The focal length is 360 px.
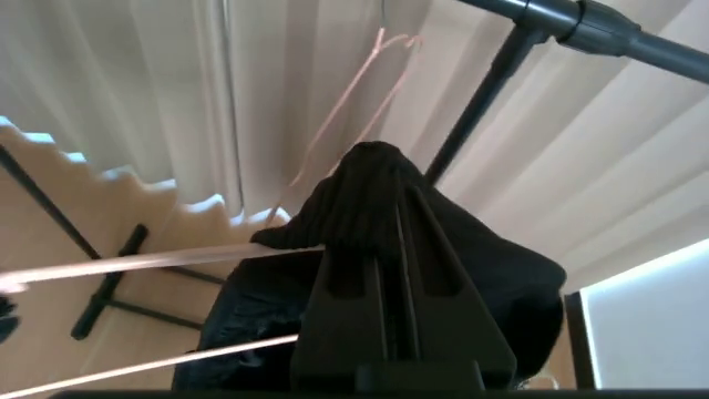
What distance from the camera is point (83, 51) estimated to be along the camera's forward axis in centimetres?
87.0

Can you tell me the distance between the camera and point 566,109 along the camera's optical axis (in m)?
0.815

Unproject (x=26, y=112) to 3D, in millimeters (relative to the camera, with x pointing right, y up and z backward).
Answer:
(-1024, 276, -1096)

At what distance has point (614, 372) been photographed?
123.8cm

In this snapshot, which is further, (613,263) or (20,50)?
(613,263)

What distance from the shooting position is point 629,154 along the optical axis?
2.907 feet

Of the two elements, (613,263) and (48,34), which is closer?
(48,34)

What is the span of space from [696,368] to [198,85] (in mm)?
1591

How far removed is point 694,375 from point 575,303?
1.593 feet

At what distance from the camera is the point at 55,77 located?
3.139 ft

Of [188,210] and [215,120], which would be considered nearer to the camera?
[215,120]

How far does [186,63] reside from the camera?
2.866 feet

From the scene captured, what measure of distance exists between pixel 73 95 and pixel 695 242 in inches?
76.21

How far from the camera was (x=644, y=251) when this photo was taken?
1218 millimetres

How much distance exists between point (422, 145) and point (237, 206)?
2.516ft

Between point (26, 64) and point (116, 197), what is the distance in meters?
0.590

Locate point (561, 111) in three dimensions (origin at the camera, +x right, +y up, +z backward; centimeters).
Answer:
(49.0, 20.8, -82.5)

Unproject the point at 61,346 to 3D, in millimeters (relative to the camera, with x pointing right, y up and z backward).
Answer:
(-911, -458, -1096)

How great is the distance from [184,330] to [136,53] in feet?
2.878

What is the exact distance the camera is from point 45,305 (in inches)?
45.26

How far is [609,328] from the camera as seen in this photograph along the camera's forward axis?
1298 millimetres
